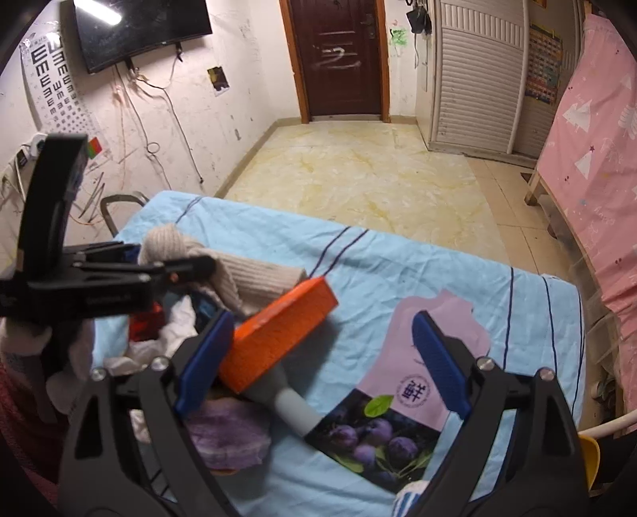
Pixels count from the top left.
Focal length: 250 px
**how much further back is the spot at [476, 185] compared to the purple plum packet @ [402, 391]
Give it in centimeters. A rough figure will do.**
About 126 centimeters

**The blue sheet @ [398, 271]: more than 35 centimeters from the lens or not? Answer yes or no.**
No

**Estimate how far from the lens the spot at [118, 290] is. Give it in centimeters. A rough figure will do.**
About 9 centimeters

**What's the depth of the spot at [258, 426] in this frame? Give it in centimeters. A rough figure will do.**
About 11 centimeters

